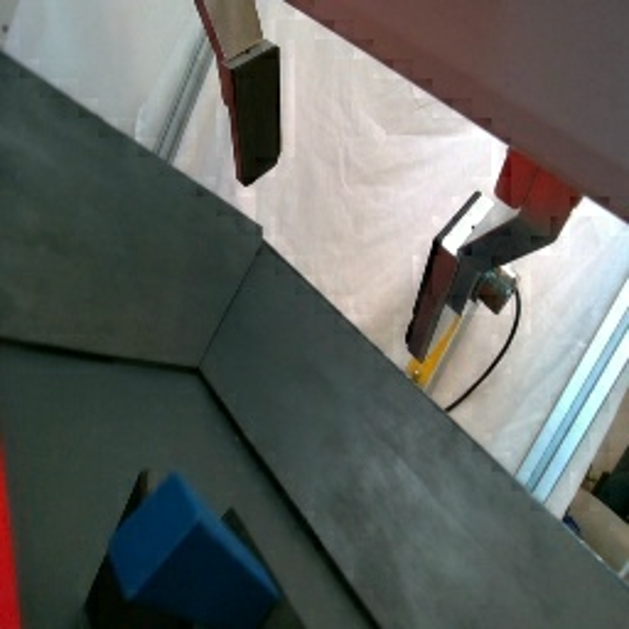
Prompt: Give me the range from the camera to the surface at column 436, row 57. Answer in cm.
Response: 6.8 centimetres

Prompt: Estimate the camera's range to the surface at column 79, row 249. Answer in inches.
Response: 15.7 inches

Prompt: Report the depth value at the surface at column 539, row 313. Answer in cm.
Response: 53.0 centimetres

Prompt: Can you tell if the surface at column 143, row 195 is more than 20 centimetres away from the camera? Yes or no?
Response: yes

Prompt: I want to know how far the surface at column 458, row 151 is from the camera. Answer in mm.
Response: 652 millimetres

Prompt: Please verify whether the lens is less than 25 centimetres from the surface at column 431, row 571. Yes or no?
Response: no

